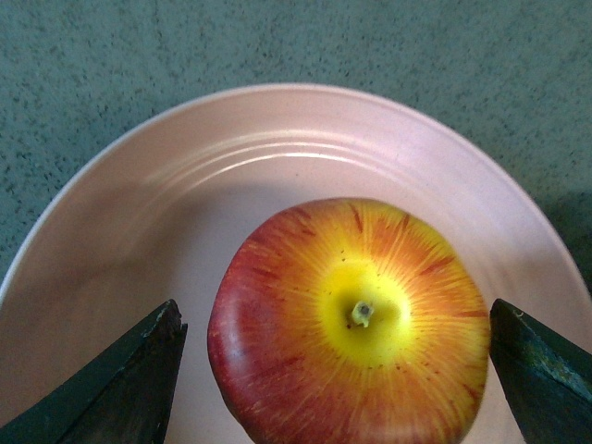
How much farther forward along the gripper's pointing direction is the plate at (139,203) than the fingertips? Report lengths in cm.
4.5 cm
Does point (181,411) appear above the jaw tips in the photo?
No
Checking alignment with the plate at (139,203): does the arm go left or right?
Left
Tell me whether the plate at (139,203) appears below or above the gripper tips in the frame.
Above
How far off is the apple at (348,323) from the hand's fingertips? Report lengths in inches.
0.9 in
